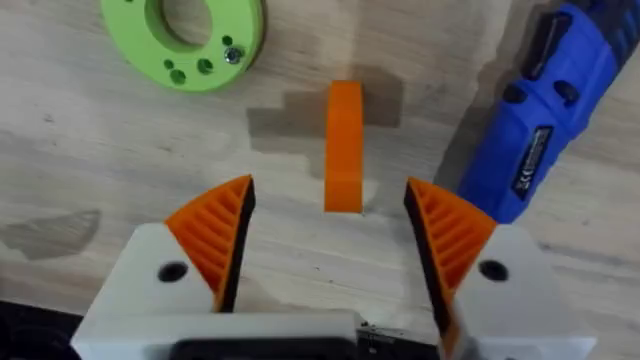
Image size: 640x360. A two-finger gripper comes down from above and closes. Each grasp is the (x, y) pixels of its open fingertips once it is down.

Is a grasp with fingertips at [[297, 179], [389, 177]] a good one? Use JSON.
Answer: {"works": true}

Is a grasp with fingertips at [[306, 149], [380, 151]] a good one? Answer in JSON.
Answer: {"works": true}

